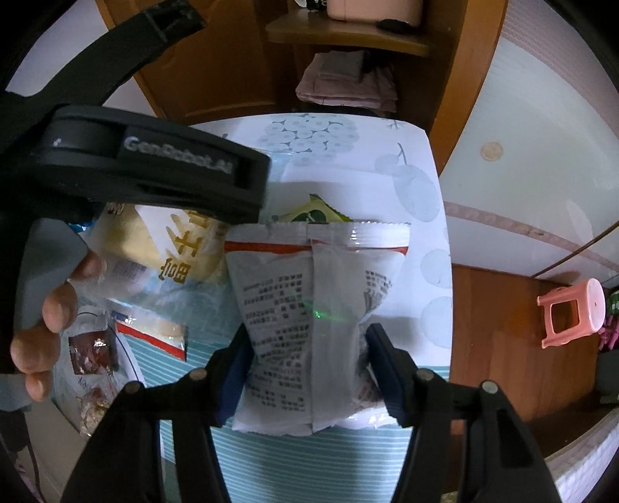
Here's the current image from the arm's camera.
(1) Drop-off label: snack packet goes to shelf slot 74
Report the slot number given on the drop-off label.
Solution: Slot 74
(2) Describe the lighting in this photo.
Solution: Soft, moderately dim indoor light
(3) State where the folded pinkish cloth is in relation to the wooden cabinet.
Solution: The folded pinkish cloth is inside the open wooden cabinet.
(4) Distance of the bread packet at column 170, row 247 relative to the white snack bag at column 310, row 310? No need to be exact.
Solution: 8 centimeters
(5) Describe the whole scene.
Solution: A black gripper is closed around a white packet with printed text, above a table covered with a patterned cloth. Other packaged items lie to the left, near a hand holding the device. A wooden cabinet with folded cloth on a shelf stands behind the table, and a small pink stool sits on the wooden floor to the right.
